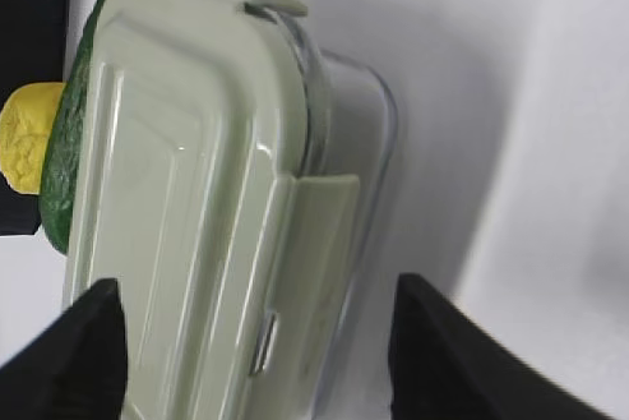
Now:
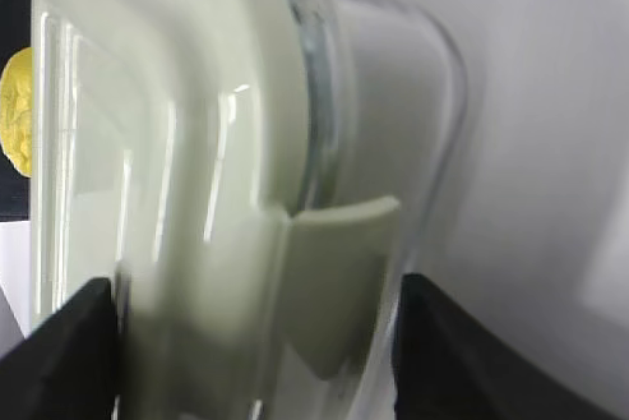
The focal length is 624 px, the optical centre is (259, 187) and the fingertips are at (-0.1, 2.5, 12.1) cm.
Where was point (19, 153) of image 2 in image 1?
[14, 171]
